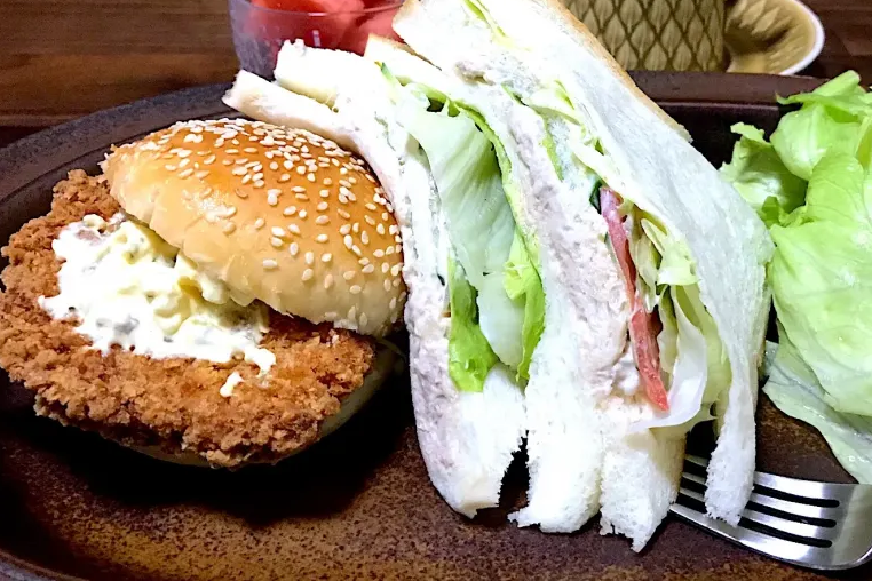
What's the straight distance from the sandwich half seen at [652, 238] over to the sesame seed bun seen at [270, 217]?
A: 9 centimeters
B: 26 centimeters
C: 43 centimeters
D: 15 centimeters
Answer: A
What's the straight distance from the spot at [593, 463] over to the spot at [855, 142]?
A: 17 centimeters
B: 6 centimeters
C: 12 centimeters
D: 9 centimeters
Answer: C
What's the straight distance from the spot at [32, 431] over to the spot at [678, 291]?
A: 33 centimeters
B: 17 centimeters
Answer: B
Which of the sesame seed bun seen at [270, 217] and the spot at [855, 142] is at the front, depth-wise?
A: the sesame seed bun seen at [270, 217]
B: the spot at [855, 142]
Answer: A
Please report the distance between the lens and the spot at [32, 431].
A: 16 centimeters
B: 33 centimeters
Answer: B
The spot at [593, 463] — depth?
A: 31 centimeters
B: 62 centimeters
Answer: A
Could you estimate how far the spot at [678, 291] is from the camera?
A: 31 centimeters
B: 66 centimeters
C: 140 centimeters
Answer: A
